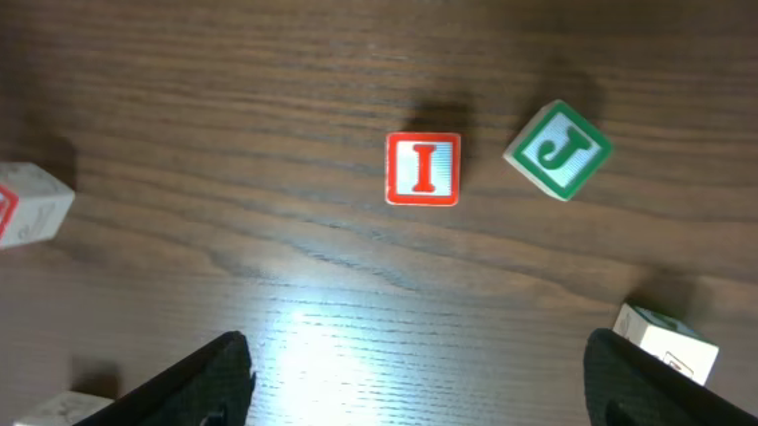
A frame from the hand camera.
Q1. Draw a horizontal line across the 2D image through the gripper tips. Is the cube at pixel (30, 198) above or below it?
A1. The cube at pixel (30, 198) appears above the gripper tips in the 2D image.

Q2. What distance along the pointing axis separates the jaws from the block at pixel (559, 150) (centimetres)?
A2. Approximately 9.6 centimetres.

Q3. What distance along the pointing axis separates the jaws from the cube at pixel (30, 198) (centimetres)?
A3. Approximately 11.3 centimetres.

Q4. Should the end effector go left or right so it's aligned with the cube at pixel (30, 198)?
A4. It's left for the cube at pixel (30, 198).

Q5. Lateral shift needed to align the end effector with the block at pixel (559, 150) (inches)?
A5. Estimate: 2.3 inches to the right.

